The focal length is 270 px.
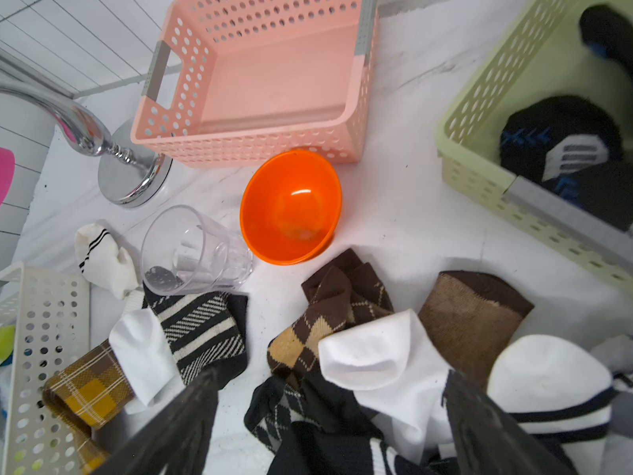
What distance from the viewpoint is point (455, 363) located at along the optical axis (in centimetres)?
21.6

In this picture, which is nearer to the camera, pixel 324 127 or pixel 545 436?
pixel 545 436

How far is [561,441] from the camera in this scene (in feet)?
0.522

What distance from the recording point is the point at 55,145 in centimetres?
60.4

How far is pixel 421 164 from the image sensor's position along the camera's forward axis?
27.9 cm

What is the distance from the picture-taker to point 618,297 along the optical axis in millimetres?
194

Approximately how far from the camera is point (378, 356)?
0.680 feet

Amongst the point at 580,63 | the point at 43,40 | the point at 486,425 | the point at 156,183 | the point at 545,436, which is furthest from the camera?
the point at 43,40

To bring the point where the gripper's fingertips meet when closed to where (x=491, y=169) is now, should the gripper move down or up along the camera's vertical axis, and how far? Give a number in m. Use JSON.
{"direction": "up", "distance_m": 0.094}

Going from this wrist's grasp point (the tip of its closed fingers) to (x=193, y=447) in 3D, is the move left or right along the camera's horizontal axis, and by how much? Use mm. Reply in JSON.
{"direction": "left", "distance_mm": 42}

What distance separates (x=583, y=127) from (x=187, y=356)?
43.0cm

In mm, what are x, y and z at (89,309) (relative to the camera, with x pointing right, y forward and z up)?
(-353, 432, -105)

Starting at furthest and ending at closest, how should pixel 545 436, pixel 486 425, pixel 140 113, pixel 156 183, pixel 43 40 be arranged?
pixel 43 40
pixel 156 183
pixel 140 113
pixel 545 436
pixel 486 425

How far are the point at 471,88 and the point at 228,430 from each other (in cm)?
38.4

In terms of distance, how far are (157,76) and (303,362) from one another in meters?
0.387

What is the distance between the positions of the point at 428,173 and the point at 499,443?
0.248 metres

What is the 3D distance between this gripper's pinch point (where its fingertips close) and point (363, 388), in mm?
117

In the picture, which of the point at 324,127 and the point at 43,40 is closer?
the point at 324,127

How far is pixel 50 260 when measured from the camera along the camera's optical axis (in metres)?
0.506

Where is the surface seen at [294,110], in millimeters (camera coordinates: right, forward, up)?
(-28, 360, 160)

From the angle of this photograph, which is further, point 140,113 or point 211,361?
point 140,113

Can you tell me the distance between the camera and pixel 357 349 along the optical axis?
216mm

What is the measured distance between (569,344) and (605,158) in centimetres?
14.5

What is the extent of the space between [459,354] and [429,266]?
0.247ft

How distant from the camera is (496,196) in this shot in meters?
0.206

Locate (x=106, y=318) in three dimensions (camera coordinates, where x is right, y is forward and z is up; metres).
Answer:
(-0.314, 0.414, -0.113)

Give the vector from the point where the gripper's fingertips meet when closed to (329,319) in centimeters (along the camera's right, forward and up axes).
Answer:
(0.6, 13.8, -1.6)
